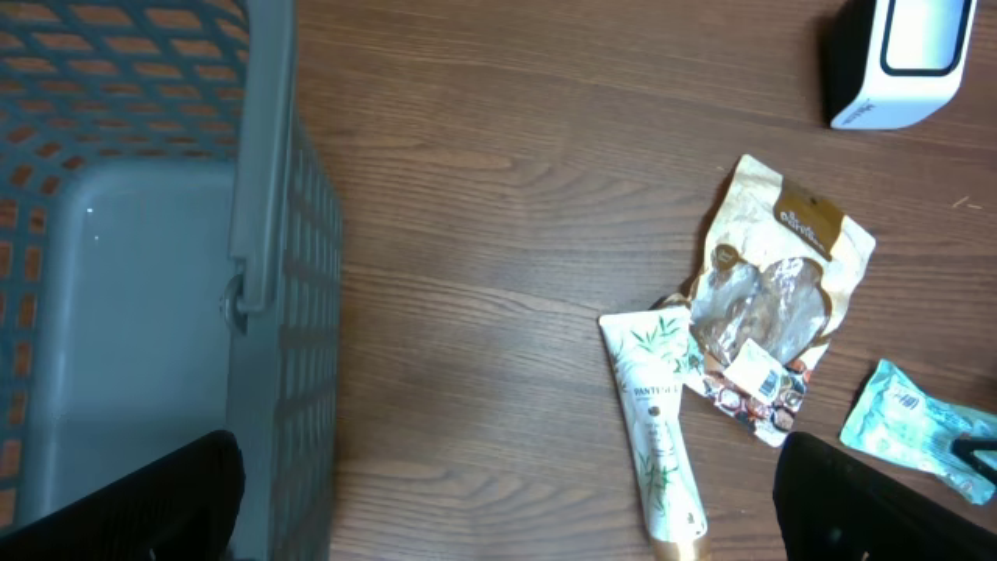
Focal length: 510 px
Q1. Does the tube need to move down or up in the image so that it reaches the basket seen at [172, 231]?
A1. up

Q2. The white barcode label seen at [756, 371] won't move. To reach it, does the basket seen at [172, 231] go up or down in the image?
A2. down

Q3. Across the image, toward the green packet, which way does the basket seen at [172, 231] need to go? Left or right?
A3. right

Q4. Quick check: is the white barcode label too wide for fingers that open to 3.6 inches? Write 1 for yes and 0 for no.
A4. 0

